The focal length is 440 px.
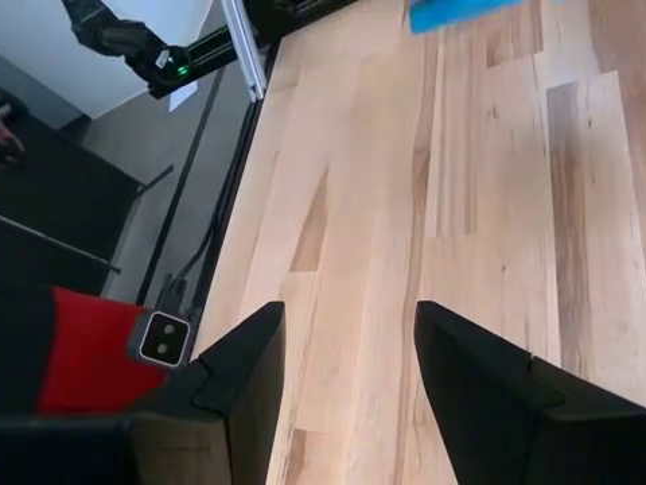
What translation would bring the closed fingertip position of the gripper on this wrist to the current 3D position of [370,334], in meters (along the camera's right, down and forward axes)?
(0.026, 0.048, 0.210)

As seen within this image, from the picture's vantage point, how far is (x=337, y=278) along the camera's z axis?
36.0cm

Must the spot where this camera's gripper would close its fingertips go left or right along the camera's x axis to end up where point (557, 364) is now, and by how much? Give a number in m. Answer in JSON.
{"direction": "right", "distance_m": 0.122}

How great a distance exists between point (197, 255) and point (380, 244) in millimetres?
217

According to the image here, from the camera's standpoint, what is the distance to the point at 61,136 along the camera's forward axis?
7.329 feet

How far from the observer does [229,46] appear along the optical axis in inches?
26.19

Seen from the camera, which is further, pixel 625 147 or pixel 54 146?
pixel 54 146

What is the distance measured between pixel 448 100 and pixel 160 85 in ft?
1.793

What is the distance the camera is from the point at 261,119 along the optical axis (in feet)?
1.773

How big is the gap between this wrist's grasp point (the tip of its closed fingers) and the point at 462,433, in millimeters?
37

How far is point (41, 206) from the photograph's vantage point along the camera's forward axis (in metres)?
2.115

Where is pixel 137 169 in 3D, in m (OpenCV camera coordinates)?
(-1.211, -0.479, 2.823)

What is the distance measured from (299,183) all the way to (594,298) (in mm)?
280

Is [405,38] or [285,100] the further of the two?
[285,100]

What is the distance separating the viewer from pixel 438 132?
0.369m

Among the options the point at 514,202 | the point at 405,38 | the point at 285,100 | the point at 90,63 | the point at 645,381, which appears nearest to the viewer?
the point at 645,381

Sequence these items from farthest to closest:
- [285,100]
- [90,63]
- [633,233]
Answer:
[90,63], [285,100], [633,233]

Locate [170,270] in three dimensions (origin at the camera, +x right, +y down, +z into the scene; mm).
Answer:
(-748, 135, 2118)

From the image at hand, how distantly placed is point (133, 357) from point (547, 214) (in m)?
0.348

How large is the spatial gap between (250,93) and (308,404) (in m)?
0.411

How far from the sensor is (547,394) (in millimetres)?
62

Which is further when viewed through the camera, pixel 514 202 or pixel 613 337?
pixel 514 202

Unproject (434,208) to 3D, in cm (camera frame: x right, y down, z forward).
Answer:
(8.5, -2.6, 33.8)

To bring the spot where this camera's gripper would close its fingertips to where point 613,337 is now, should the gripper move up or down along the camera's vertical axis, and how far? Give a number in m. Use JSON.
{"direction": "down", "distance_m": 0.032}

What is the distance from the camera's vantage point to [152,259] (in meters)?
2.249

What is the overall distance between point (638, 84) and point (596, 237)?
4.49 inches

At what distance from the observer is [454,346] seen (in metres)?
0.082
